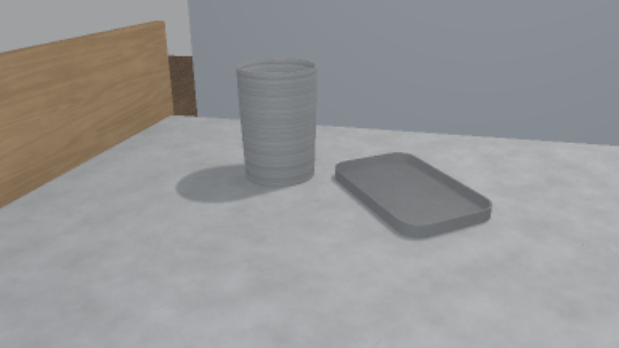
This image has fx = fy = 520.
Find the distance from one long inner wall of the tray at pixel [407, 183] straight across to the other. ~16 cm
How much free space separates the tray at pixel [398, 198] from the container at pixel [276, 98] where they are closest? ~4 cm
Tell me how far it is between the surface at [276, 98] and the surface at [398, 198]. ~26 cm
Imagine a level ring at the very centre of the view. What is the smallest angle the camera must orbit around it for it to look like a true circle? ~67°
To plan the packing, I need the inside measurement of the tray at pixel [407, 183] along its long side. ~26 cm
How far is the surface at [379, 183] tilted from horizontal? ~0°
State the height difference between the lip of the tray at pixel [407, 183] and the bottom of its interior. ~2 cm
